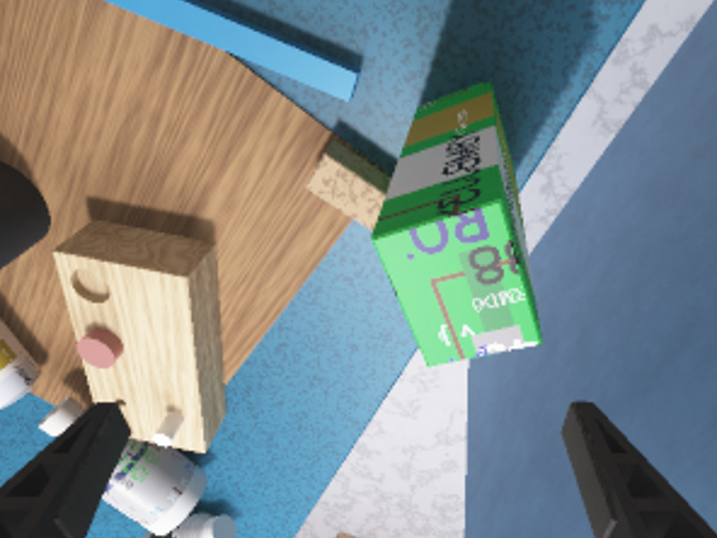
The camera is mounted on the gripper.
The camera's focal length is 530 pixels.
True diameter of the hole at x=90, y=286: 0.024 meters
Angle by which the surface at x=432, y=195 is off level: 90°
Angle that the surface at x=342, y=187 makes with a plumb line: 90°
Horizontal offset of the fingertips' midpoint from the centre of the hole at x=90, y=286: 0.205 meters
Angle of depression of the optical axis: 58°
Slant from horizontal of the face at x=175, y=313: 0°
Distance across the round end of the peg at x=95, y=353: 0.025 meters
